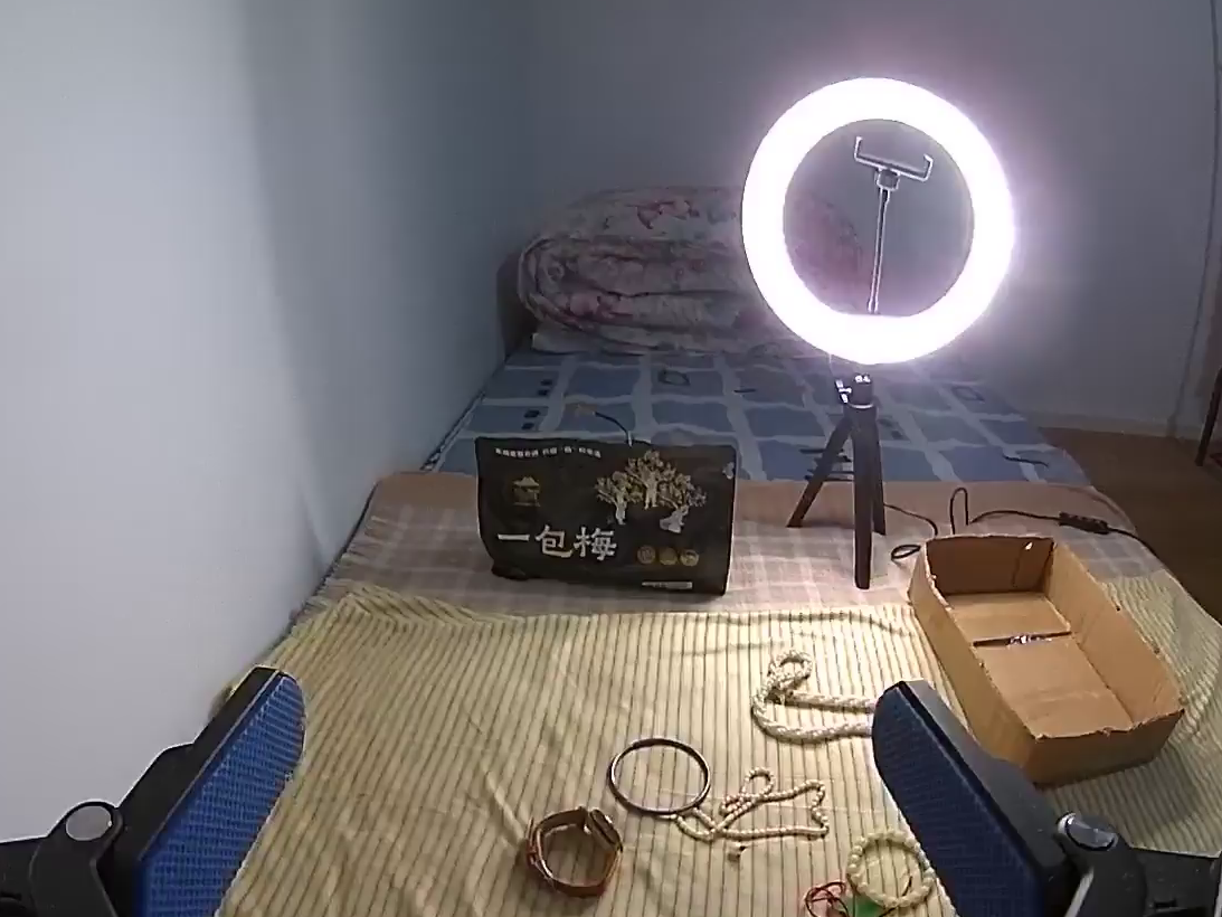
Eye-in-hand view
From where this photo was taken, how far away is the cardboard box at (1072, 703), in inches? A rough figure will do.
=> 18 inches
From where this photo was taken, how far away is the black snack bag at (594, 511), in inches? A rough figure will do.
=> 25 inches
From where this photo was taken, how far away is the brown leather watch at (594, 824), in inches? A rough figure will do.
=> 16 inches
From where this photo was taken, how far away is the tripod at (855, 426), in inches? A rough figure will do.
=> 25 inches
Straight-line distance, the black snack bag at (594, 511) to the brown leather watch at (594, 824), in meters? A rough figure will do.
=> 0.31 meters
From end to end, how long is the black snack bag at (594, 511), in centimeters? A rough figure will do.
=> 24 centimeters
